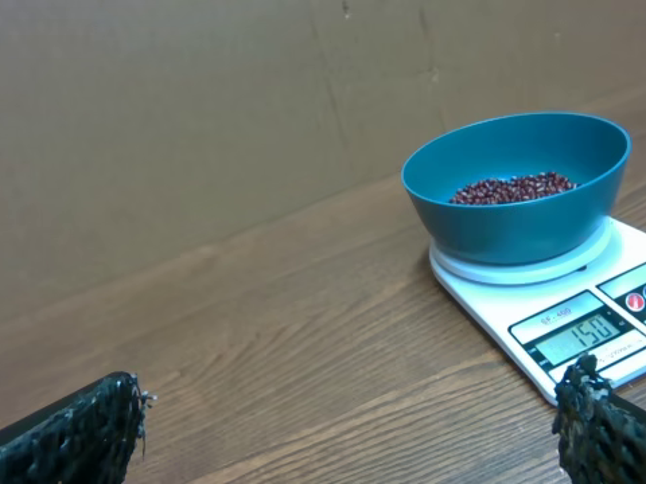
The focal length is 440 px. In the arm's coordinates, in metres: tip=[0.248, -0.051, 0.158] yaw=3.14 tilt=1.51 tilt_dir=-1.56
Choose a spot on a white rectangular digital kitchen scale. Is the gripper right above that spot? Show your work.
White rectangular digital kitchen scale: pixel (623, 301)
Spot straight below the gripper: below the picture
Offset right in the picture ≈ 0.149 m
Offset up in the picture ≈ 0.168 m
Picture right, in the arm's axes = (cos(yaw), sin(yaw)) = (cos(3.14), sin(3.14)) = (-1.000, 0.002)
Picture up, in the arm's axes = (-sin(yaw), cos(yaw)) = (-0.002, -1.000)
Move = offset right × picture right + offset up × picture up = 0.149 × (-1.000, 0.002) + 0.168 × (-0.002, -1.000) = (-0.149, -0.168) m
New position = tip + move = (0.248, -0.051) + (-0.149, -0.168) = (0.099, -0.219) m
Length of the move = √((-0.149)² + (-0.168)²) = 0.225 m
Lined up (within 0.02 m)? 0.225 ≥ 0.02, so no
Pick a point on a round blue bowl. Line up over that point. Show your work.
Round blue bowl: pixel (569, 143)
Spot straight below the gripper: below the picture
Offset right in the picture ≈ 0.172 m
Offset up in the picture ≈ 0.304 m
Picture right, in the arm's axes = (cos(yaw), sin(yaw)) = (cos(3.14), sin(3.14)) = (-1.000, 0.002)
Picture up, in the arm's axes = (-sin(yaw), cos(yaw)) = (-0.002, -1.000)
Move = offset right × picture right + offset up × picture up = 0.172 × (-1.000, 0.002) + 0.304 × (-0.002, -1.000) = (-0.173, -0.304) m
New position = tip + move = (0.248, -0.051) + (-0.173, -0.304) = (0.075, -0.355) m
Length of the move = √((-0.173)² + (-0.304)²) = 0.350 m
Lined up before the move (within 0.02 m)? 0.350 ≥ 0.02, so no
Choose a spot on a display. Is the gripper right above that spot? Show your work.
Display: pixel (587, 334)
Spot straight below the gripper: below the picture
Offset right in the picture ≈ 0.117 m
Offset up in the picture ≈ 0.149 m
Picture right, in the arm's axes = (cos(yaw), sin(yaw)) = (cos(3.14), sin(3.14)) = (-1.000, 0.002)
Picture up, in the arm's axes = (-sin(yaw), cos(yaw)) = (-0.002, -1.000)
Move = offset right × picture right + offset up × picture up = 0.117 × (-1.000, 0.002) + 0.149 × (-0.002, -1.000) = (-0.117, -0.149) m
New position = tip + move = (0.248, -0.051) + (-0.117, -0.149) = (0.131, -0.200) m
Length of the move = √((-0.117)² + (-0.149)²) = 0.189 m
Lined up (within 0.02 m)? 0.189 ≥ 0.02, so no
